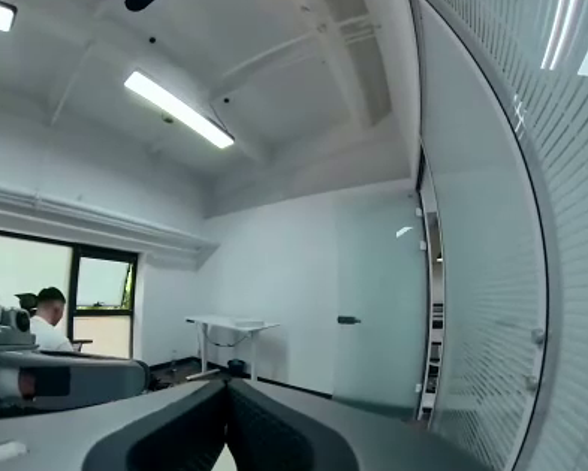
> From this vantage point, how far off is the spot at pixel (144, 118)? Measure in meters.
2.201 meters
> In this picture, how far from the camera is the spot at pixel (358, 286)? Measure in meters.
2.283 meters
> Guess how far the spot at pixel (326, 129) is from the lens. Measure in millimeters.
3072 millimeters
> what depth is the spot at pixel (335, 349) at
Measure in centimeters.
217.7 centimeters
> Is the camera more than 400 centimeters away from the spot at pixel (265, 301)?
No
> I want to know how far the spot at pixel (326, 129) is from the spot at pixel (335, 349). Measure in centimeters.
270.3 centimeters
